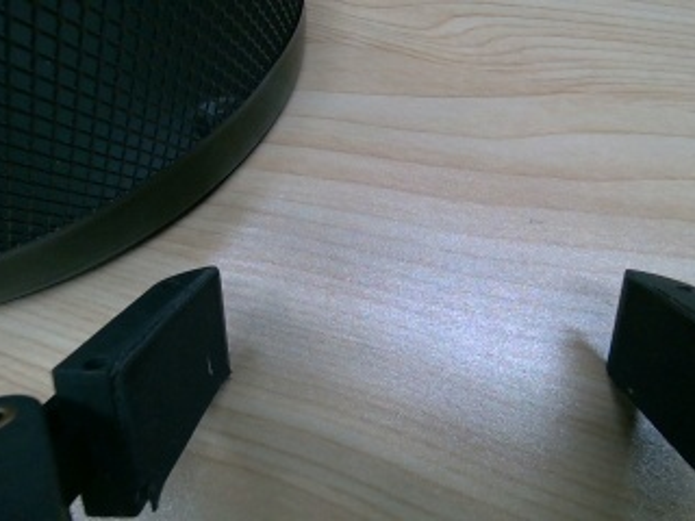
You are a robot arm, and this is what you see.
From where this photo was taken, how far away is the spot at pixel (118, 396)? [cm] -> 5.8 cm
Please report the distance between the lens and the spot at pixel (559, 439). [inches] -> 3.6 in
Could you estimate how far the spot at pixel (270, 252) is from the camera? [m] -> 0.114 m
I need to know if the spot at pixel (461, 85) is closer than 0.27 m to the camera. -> Yep
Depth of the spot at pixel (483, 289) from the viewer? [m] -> 0.107 m
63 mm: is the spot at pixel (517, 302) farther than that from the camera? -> Yep
